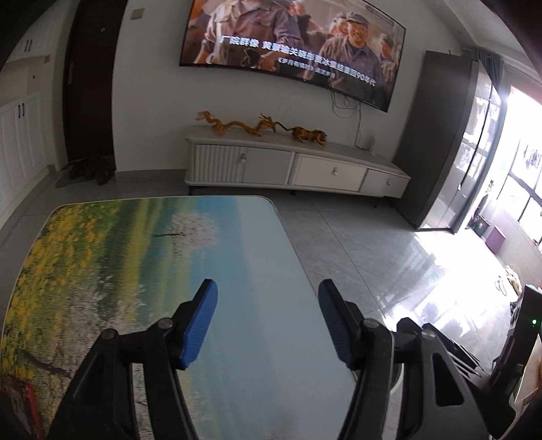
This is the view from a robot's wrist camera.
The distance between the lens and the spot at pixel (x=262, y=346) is 23.2 centimetres.
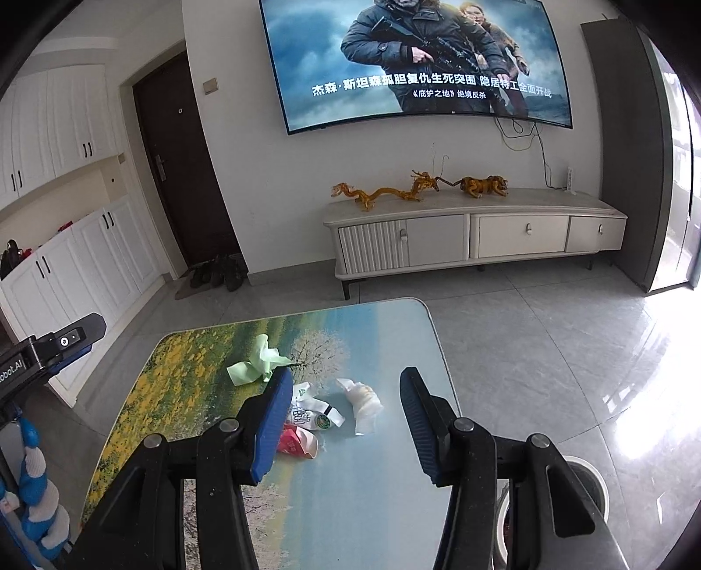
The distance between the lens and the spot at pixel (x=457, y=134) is 105.7 centimetres.
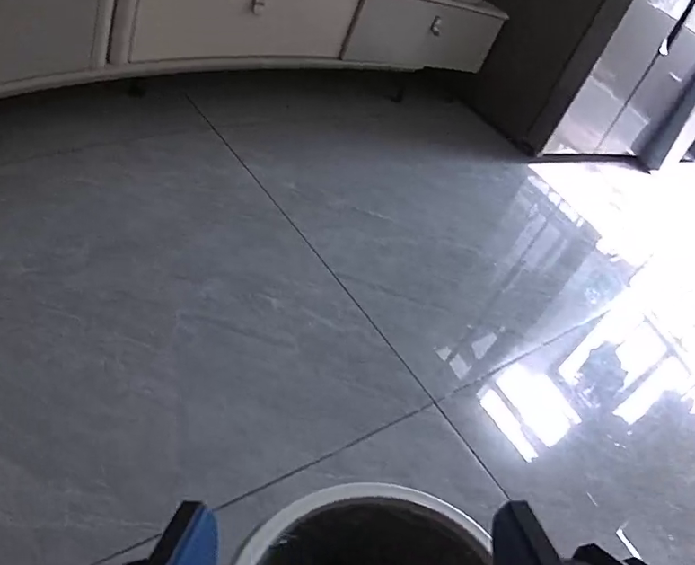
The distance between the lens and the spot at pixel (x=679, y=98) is 196.2 centimetres.
